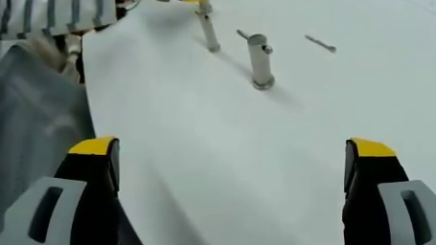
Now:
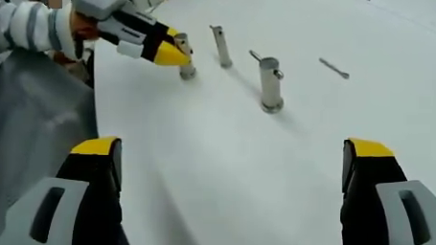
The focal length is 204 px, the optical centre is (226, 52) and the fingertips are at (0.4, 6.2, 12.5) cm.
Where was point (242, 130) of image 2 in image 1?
[236, 109]
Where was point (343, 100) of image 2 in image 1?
[331, 73]
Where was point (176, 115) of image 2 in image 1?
[169, 101]
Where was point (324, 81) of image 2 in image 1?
[312, 55]
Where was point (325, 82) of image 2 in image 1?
[312, 57]
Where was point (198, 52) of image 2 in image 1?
[186, 39]
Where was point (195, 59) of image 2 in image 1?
[183, 47]
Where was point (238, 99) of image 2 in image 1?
[227, 80]
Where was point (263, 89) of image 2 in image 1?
[253, 67]
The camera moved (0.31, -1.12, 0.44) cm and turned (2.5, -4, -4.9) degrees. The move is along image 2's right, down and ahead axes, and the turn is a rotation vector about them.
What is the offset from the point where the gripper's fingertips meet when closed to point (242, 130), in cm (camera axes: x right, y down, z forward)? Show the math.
In image 1: (236, 109)
Lens distortion: too large to triangulate
Depth by eye: about 20.7 cm
Right of the camera: about 1.8 cm
Down from the camera: about 8.4 cm
From the fingertips = (right, down, depth) - fingertips = (1.8, 8.4, 20.7) - (0.4, 6.2, 12.5) = (1.4, 2.2, 8.2) cm
Between the fingers? no
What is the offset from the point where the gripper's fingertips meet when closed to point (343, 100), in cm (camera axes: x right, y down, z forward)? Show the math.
In image 1: (331, 73)
Lens distortion: too large to triangulate
Depth by eye: about 20.6 cm
Right of the camera: about 13.8 cm
Down from the camera: about 5.6 cm
From the fingertips = (right, down, depth) - fingertips = (13.8, 5.6, 20.6) - (0.4, 6.2, 12.5) = (13.4, -0.6, 8.1) cm
Between the fingers? no
